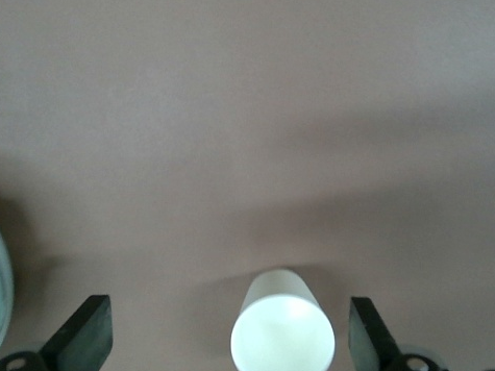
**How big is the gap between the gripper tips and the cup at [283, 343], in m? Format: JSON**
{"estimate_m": 0.156}

